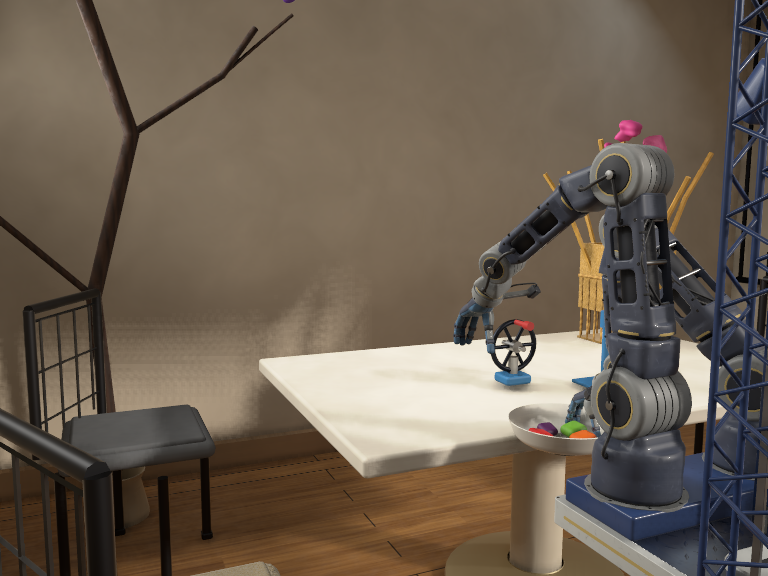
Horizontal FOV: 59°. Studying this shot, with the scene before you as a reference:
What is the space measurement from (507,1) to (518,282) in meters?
1.59

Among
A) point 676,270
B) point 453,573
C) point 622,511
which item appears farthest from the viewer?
point 453,573

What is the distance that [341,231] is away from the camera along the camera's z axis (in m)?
3.56

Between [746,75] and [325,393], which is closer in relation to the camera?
[325,393]

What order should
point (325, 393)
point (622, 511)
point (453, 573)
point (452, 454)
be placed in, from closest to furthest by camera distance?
point (622, 511), point (452, 454), point (325, 393), point (453, 573)

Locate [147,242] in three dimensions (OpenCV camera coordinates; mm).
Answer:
(-1112, -214, 3185)

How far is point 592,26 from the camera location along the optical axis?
402.3cm

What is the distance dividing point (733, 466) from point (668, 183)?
17.85 inches

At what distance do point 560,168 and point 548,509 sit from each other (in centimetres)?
234.8

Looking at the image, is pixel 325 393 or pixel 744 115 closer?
pixel 744 115

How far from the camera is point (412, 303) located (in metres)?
3.77

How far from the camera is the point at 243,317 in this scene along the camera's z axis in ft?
11.18

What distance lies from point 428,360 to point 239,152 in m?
1.53

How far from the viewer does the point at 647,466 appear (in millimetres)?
1039

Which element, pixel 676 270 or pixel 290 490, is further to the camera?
pixel 290 490

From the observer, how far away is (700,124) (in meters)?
4.45

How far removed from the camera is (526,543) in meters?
2.32

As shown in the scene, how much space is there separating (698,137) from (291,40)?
9.088ft

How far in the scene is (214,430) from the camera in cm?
341.7

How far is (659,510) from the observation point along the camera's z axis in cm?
103.7

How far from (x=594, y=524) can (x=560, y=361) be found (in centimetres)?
138.9

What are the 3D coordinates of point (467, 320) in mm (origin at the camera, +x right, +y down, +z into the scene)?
(182, 71, 1473)

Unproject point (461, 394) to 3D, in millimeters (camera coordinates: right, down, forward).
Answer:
(230, 316, 2011)
